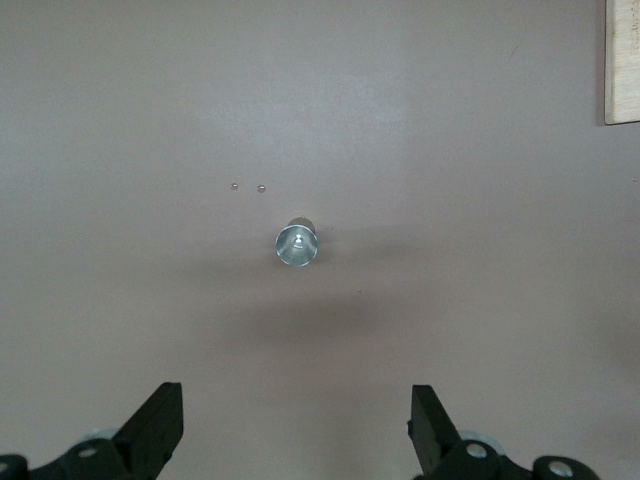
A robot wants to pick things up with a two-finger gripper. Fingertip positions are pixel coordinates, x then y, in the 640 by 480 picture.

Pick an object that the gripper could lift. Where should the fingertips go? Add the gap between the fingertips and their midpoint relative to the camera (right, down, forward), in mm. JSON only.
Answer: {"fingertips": [[269, 235], [325, 246]], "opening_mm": 68, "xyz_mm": [-32, -4, 470]}

